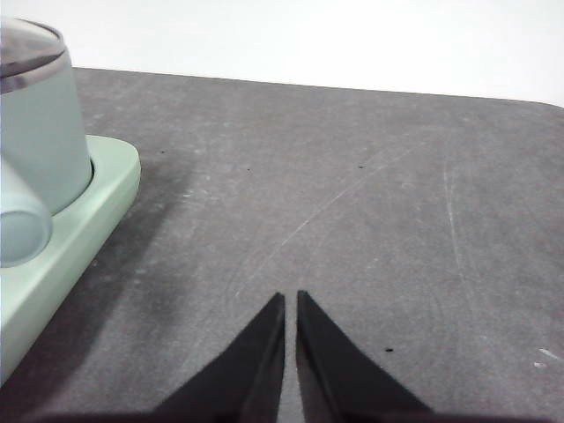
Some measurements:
At what distance from the camera does pixel column 27, row 258 appear? Give it in cm.

16 cm.

At what distance from the camera does pixel column 25, row 206 appear? Give it in cm.

15 cm.

At what distance from the camera does pixel column 95, row 132 appear? Give it in cm.

48 cm.

